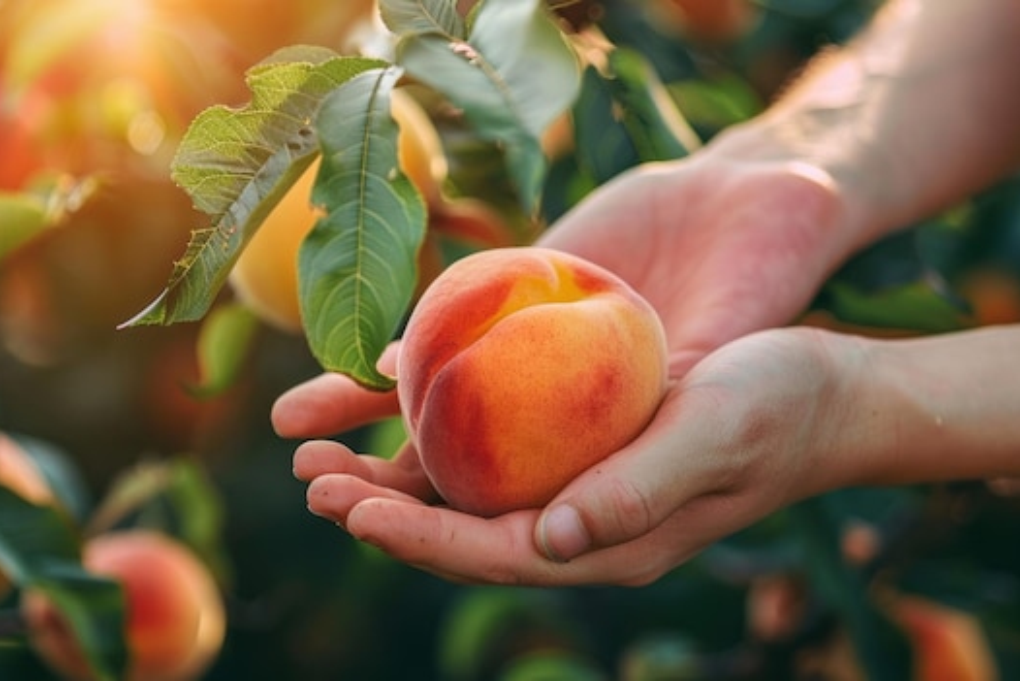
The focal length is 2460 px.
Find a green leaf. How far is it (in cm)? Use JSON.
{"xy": [359, 233], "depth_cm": 64.7}
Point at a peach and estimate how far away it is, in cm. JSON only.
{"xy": [526, 375], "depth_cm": 67.0}
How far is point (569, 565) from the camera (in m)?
0.654
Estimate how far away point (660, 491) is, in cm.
64.2
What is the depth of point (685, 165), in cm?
80.6
